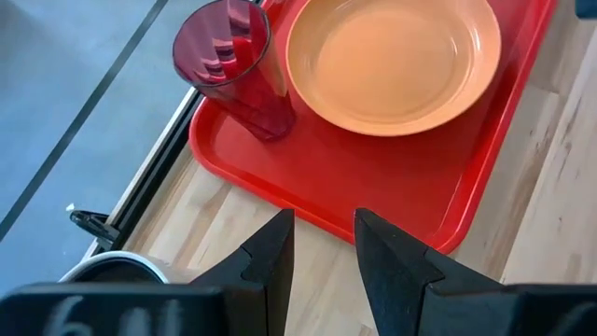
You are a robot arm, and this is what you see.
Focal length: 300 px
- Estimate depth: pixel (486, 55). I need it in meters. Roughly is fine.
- approx. 0.34 m
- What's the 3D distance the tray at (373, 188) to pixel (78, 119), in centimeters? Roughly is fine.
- approx. 192 cm
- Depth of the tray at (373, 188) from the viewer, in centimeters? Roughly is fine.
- approx. 35 cm
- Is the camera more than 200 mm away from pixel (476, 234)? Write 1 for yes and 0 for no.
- 1
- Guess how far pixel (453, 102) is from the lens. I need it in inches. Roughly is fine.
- approx. 13 in
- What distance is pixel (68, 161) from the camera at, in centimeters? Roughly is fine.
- approx. 161 cm
